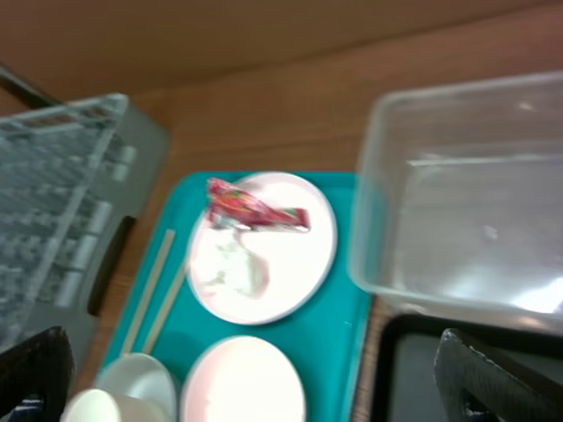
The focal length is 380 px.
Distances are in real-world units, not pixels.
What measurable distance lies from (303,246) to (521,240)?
203 mm

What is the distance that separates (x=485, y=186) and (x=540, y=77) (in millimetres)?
111

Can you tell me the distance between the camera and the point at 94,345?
497 mm

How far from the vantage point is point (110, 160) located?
20.98 inches

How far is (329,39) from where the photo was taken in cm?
55.5

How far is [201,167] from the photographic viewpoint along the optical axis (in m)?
0.572

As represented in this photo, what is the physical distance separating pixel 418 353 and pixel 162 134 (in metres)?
0.488

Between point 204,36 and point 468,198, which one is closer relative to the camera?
point 468,198

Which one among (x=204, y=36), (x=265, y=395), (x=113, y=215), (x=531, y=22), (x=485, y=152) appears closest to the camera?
(x=265, y=395)

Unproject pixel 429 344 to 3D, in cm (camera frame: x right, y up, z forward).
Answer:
(12.9, -11.6, 34.2)

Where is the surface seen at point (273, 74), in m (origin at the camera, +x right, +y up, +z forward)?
(-0.013, 0.217, 0.603)

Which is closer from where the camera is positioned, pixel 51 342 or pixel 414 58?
pixel 51 342

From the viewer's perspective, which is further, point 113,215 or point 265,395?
point 113,215

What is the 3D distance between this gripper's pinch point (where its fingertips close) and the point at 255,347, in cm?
28.6

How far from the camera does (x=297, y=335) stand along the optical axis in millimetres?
393

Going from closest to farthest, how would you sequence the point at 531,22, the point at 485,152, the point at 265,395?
the point at 265,395 → the point at 485,152 → the point at 531,22

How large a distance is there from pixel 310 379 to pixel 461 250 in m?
0.187

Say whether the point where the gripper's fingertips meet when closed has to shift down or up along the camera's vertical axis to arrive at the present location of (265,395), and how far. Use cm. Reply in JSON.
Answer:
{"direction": "down", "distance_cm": 13.9}

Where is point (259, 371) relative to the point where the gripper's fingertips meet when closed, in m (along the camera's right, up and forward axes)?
(-0.014, -0.119, 0.269)

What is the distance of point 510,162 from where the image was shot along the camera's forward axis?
0.385m

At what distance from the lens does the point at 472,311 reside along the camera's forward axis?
29.4 centimetres

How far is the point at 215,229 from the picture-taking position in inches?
19.02

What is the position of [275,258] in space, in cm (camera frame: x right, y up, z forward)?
(-0.8, -5.4, 43.8)

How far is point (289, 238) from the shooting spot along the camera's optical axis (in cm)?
44.1

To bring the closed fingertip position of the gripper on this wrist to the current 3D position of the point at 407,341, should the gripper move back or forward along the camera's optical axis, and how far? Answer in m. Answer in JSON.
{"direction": "forward", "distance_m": 0.255}

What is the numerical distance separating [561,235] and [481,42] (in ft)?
0.843

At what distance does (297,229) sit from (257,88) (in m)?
0.279
